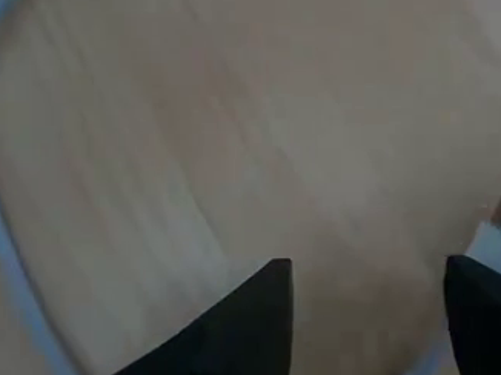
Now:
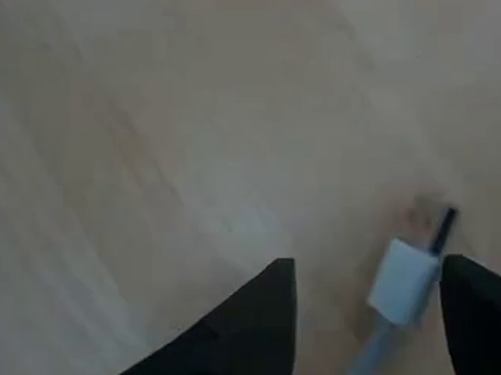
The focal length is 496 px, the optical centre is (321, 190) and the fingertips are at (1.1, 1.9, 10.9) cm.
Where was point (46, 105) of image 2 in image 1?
[156, 59]
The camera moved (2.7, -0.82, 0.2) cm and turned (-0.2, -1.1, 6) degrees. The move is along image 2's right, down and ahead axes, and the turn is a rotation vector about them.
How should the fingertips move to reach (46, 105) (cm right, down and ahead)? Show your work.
Match in image 1: (156, 59)
Lens distortion: small
With the camera's turn undone = (156, 59) rotated by (0.2, 1.1, -6) degrees = (154, 75)
Shift in x = 154 - 46 = 108 px
Pixels from centre = 154 - 321 = -167 px
Depth = (focal length * move right - pixels from centre * move ahead) / shift = (496 * 2.7 - (-167) * 0.2) / 108 = (1339.2 - (-33.4)) / 108 = 1372.6 / 108 = 12.7 cm
Right of the camera = (x - centre x) * depth / focal length = (46 - 321) * 12.7 / 496 = -7.0 cm
Down from the camera = (y - centre y) * depth / focal length = (105 - 190) * 12.7 / 496 = -2.2 cm
Offset = (right, down, depth) - fingertips = (-7.0, -2.2, 12.7) - (1.1, 1.9, 10.9) = (-8.1, -4.1, 1.8) cm
Between the fingers? no
